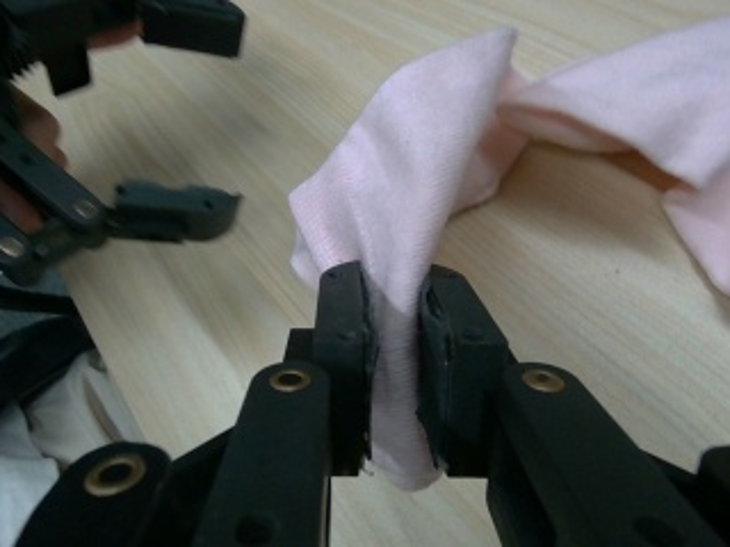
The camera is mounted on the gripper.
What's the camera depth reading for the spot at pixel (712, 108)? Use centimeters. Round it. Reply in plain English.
Relative to the camera, the spot at pixel (712, 108) sits at a depth of 14 cm.
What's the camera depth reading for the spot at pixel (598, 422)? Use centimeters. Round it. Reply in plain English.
Relative to the camera, the spot at pixel (598, 422) sits at a depth of 6 cm.
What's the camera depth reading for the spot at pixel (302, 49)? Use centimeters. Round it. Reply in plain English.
Relative to the camera, the spot at pixel (302, 49) sits at a depth of 24 cm.
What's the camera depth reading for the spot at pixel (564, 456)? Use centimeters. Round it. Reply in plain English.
Relative to the camera, the spot at pixel (564, 456) sits at a depth of 6 cm.
